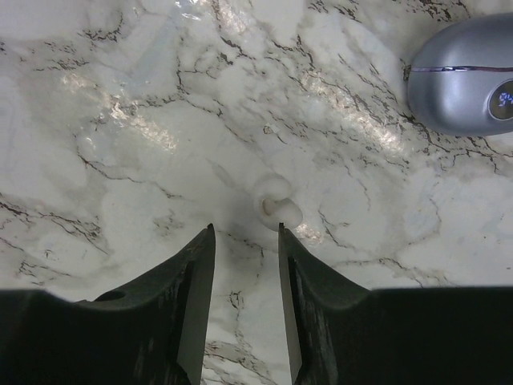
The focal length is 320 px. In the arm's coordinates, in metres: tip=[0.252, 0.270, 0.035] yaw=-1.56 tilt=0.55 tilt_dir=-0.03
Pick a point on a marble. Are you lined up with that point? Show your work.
Marble: at (148, 111)
Spot straight below the gripper: (246, 218)
Error right in the picture: about -0.044 m
Error up in the picture: about 0.056 m
Picture right, in the arm's axes = (cos(yaw), sin(yaw)) = (cos(-1.56), sin(-1.56)) = (0.011, -1.000)
Picture up, in the arm's axes = (-sin(yaw), cos(yaw)) = (1.000, 0.011)
Move = error right * picture right + error up * picture up = -0.044 * (0.011, -1.000) + 0.056 * (1.000, 0.011) = (0.056, 0.045) m
New position = tip + move = (0.252, 0.270) + (0.056, 0.045) = (0.308, 0.315) m
Distance to move = sqrt(0.056^2 + 0.045^2) = 0.072 m
Lined up (within 0.02 m)? 0.072 >= 0.02, so no
